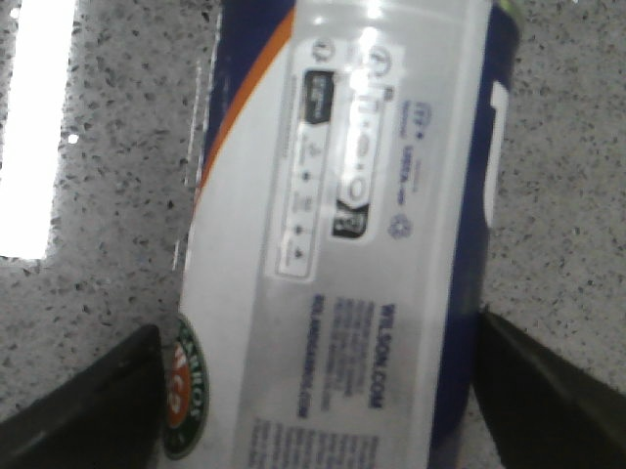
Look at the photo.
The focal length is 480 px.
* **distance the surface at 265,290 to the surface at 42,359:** 9.0cm.
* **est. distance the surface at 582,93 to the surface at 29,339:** 21.0cm.
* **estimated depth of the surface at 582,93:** 19.0cm.
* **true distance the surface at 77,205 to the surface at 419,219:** 10.0cm.
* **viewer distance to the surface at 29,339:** 13.6cm.
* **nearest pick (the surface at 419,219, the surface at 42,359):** The surface at 419,219.
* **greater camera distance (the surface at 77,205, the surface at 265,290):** The surface at 77,205.
